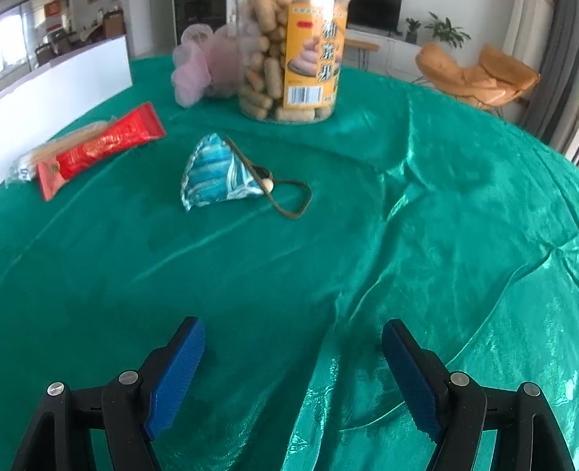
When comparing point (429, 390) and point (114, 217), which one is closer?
point (429, 390)

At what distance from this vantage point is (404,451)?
0.083 m

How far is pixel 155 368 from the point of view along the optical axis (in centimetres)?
7.3

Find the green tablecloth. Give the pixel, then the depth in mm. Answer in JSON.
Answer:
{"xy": [429, 220], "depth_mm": 175}

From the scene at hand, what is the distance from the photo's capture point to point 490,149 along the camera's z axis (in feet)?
0.898

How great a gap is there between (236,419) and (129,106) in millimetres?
392

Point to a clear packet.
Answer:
[57,150]

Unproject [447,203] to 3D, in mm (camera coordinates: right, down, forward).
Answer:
(123, -26, 189)

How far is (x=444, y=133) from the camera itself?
0.280 meters

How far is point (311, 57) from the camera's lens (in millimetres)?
207

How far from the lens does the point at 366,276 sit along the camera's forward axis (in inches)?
5.63

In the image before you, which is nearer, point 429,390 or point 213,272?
point 429,390

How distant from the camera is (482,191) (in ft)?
0.680

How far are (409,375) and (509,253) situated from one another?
0.493ft

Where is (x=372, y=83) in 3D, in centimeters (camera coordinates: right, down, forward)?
(13.1, -24.3, 37.9)

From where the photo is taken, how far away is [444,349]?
0.376ft

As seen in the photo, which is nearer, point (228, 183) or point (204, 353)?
point (204, 353)

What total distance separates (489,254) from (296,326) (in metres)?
0.145

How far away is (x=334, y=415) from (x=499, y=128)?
1.616ft
